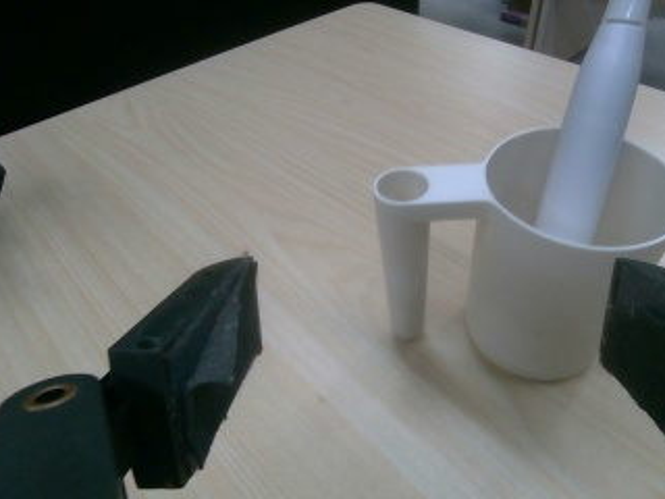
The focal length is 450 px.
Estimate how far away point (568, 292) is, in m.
0.165
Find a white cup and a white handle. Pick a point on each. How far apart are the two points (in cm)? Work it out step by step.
White cup: pixel (539, 275), depth: about 16.4 cm
White handle: pixel (422, 194), depth: about 17.4 cm
Difference across the image: about 5.1 cm
Depth difference = 17.4 - 16.4 = 1.0 cm
Straight-line distance = sqrt(difference across the image^2 + depth difference^2) = sqrt(5.1^2 + 1.0^2) = 5.2 cm
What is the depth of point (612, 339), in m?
0.094
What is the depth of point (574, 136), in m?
0.176
